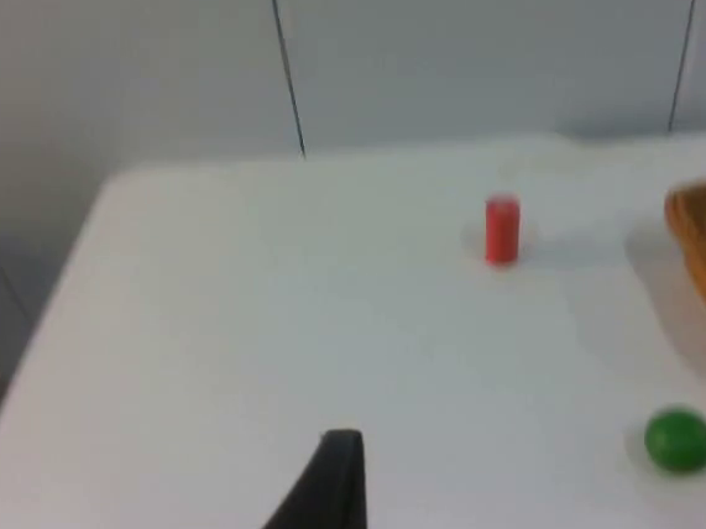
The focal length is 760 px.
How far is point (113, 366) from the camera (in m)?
0.61
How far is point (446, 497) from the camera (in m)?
0.49
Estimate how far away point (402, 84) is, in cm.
79.9
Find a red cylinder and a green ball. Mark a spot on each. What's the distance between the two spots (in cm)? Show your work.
Red cylinder: pixel (501, 230), depth: about 64.3 cm
Green ball: pixel (680, 439), depth: about 47.0 cm
Gap across the image: about 16.0 cm
Depth gap = 64.3 - 47.0 = 17.3 cm
Total distance = sqrt(gap across the image^2 + depth gap^2) = sqrt(16.0^2 + 17.3^2) = 23.6 cm
